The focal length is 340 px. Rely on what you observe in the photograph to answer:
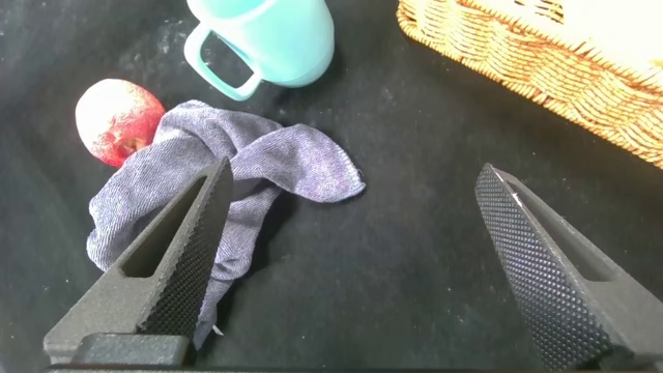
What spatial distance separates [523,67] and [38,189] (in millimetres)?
453

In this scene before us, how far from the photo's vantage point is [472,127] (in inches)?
9.17

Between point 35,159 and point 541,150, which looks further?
point 35,159

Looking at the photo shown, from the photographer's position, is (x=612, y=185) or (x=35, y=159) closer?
(x=612, y=185)

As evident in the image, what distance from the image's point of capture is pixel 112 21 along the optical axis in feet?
1.220

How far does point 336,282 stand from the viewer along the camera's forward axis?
0.240 metres

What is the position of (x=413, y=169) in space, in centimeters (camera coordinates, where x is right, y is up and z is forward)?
(6.0, 1.5, 23.9)

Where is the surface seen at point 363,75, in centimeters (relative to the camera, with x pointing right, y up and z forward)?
(2.7, 9.1, 26.6)

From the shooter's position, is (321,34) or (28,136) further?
(28,136)

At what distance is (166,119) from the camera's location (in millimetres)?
267

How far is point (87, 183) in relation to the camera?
1.080ft

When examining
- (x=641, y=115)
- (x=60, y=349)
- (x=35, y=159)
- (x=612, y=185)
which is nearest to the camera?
(x=60, y=349)

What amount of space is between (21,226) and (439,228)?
0.411 m

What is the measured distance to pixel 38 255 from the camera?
330 mm

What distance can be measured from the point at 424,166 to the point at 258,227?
129 millimetres

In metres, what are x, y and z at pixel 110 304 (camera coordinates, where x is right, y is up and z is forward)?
(-0.046, -0.024, 0.070)

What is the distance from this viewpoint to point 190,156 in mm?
242

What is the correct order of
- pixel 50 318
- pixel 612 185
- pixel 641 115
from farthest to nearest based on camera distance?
pixel 50 318 > pixel 612 185 > pixel 641 115

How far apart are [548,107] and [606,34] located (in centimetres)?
5.2

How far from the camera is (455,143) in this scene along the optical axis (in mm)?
234

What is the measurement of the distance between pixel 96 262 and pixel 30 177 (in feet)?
0.714

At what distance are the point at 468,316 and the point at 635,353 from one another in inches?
6.21

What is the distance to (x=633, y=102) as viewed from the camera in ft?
0.556
